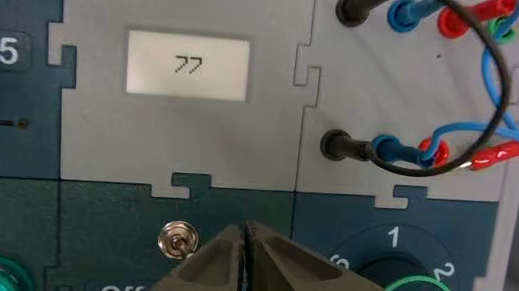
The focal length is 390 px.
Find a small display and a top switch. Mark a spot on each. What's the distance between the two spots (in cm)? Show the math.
Small display: pixel (188, 63), depth: about 15.8 cm
Top switch: pixel (178, 242), depth: about 16.7 cm
Difference in the image plane: about 7.5 cm
Depth difference = 16.7 - 15.8 = 0.9 cm
Straight-line distance = sqrt(difference in the image plane^2 + depth difference^2) = sqrt(7.5^2 + 0.9^2) = 7.6 cm
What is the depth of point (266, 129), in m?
0.165
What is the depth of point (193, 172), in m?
0.164
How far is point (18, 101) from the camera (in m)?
0.153
